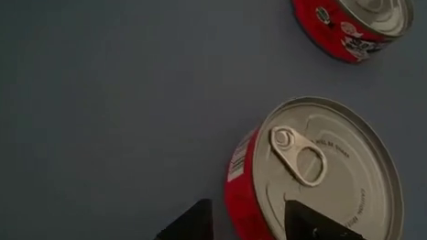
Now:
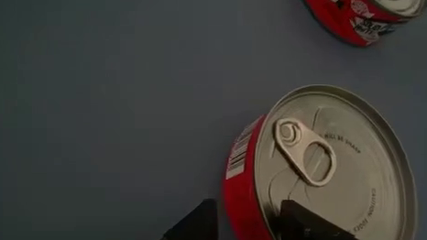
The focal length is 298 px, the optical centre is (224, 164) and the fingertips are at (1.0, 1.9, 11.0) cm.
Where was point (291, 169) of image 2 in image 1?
[286, 170]
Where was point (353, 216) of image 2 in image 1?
[344, 214]
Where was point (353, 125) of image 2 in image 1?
[342, 133]
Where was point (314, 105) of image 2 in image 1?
[306, 115]
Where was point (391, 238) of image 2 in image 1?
[381, 235]
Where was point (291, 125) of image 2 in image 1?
[286, 132]
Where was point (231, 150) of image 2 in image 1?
[232, 155]
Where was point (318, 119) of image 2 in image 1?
[310, 127]
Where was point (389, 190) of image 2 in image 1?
[378, 191]
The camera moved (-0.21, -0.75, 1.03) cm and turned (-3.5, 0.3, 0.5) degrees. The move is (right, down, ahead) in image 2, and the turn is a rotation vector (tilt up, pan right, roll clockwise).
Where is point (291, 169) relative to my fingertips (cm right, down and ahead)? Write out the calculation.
In image 1: (286, 170)
Lens distortion: small
Corrected for the turn = (286, 170) rotated by (3.5, -0.3, -0.5) degrees = (284, 151)
Shift in y = 151 − 169 = -18 px
Pixels from centre = 151 − 164 = -13 px
Depth = (focal length × move down − pixels from centre × move ahead) / shift = (298 × (-0.75) − (-13) × 1.03) / (-18) = (-223.5 − (-13.39)) / (-18) = -210.11 / (-18) = 11.7 cm
Right of the camera = (x − centre x) × depth / focal length = (291 − 224) × 11.7 / 298 = 2.6 cm
Down from the camera = (y − centre y) × depth / focal length = (169 − 164) × 11.7 / 298 = 0.2 cm
From the fingertips = (right, down, depth) − fingertips = (2.6, 0.2, 11.7) − (1.0, 1.9, 11.0) = (1.6, -1.7, 0.7) cm
If I closed now, would that point be between the fingertips? maybe
